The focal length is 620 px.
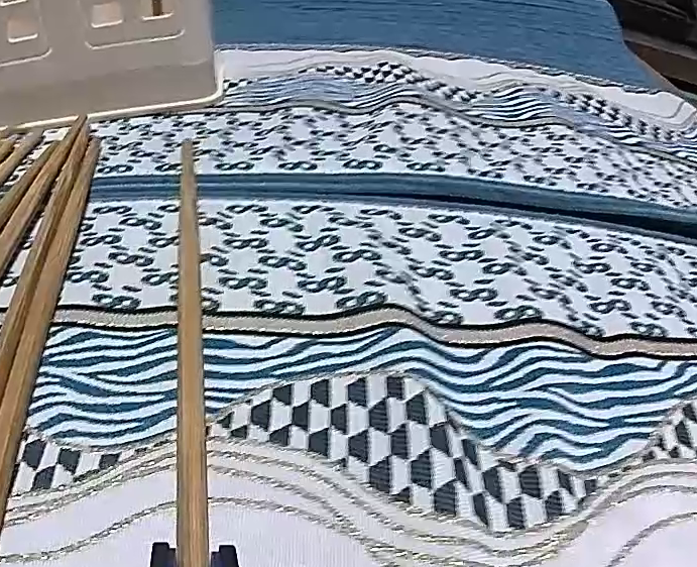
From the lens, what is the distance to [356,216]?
0.22 m

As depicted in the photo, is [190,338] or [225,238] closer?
[190,338]

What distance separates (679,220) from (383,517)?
19.6cm

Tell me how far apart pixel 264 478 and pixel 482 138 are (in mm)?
196

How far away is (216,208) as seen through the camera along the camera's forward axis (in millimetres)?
223

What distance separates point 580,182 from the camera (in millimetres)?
255

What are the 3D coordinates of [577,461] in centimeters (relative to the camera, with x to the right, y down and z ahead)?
(6.2, 4.3, 15.2)

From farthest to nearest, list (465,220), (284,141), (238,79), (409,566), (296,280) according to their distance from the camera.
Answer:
1. (238,79)
2. (284,141)
3. (465,220)
4. (296,280)
5. (409,566)

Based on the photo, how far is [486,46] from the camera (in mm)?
390

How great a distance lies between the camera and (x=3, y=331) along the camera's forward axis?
0.16 m

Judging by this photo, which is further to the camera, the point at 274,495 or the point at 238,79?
the point at 238,79

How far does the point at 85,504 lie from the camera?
0.418 feet

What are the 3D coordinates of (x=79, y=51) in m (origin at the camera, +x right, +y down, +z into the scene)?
(-0.115, -0.112, 0.255)

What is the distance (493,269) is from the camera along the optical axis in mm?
206

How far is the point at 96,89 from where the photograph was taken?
269 mm

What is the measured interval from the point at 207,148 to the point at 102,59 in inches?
2.84

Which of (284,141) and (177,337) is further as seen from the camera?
(284,141)

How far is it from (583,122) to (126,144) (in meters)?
0.23

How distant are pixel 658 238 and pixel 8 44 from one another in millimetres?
293

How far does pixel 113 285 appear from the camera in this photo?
0.19 m

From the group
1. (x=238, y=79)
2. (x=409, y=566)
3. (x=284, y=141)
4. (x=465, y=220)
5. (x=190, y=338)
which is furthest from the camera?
(x=238, y=79)

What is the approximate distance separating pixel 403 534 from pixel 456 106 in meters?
0.23

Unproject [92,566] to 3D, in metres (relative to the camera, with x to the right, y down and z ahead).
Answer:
(-0.054, 0.061, 0.116)
